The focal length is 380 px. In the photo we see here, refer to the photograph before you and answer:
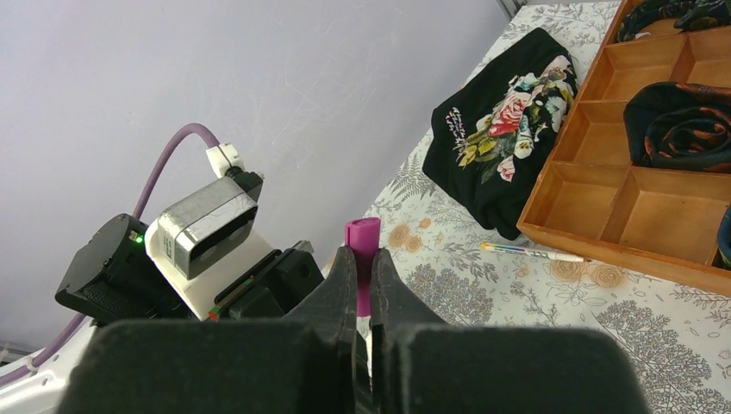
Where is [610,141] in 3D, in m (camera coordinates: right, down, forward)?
(0.292, -0.085, 0.447)

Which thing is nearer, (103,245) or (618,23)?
(103,245)

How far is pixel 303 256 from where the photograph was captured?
22.0cm

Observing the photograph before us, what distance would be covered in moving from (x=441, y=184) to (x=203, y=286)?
45.9 centimetres

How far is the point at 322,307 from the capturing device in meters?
0.086

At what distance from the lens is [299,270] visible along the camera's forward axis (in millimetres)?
217

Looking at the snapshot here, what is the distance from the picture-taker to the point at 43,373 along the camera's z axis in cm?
30.7

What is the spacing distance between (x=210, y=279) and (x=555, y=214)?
0.402 metres

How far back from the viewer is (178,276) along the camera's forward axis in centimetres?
19.2

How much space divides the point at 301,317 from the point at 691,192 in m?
0.428

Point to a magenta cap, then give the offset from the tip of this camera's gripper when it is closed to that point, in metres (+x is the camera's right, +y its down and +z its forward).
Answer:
(363, 236), offset (-0.001, -0.008, -0.013)

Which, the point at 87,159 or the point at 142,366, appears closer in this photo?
the point at 142,366

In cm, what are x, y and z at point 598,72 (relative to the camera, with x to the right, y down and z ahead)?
(28.8, -17.5, 46.4)

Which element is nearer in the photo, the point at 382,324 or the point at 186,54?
the point at 382,324

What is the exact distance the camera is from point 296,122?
657 mm

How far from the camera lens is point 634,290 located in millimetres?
363

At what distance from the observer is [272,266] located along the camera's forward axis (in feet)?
0.712

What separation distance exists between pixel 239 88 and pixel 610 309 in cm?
58.3
